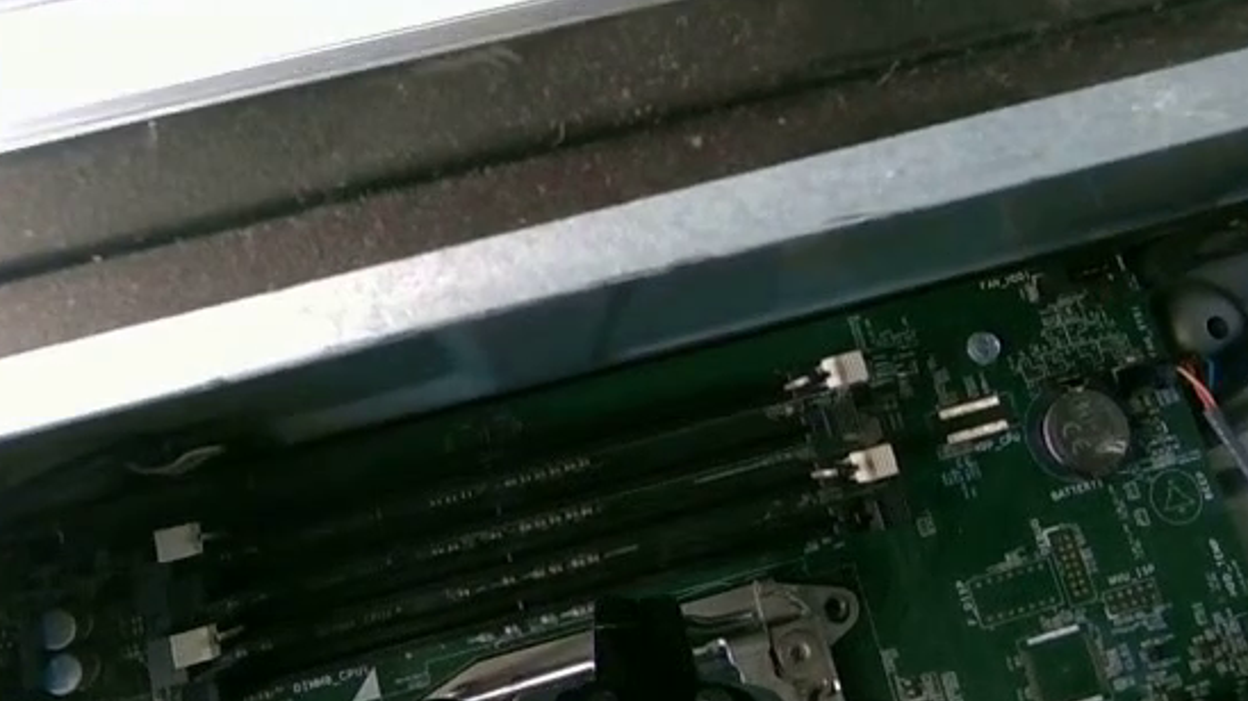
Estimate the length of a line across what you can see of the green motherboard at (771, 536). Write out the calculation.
Actual span ≈ 26.3 cm
Opposite edges: (64, 538), (1235, 535)
Span in the image = √((1235 - 64)² + (538 - 535)²) = 1171 px
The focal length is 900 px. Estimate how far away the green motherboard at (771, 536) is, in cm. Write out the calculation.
Depth = focal length · actual span / span in the image = 900 · 26.3 / 1171 = 20.2 cm
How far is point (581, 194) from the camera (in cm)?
6.1
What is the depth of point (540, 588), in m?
0.194
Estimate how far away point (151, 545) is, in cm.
19.5
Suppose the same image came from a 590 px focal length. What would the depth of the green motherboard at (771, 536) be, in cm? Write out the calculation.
Depth = focal length · actual span / span in the image = 590 · 26.3 / 1171 = 13.3 cm
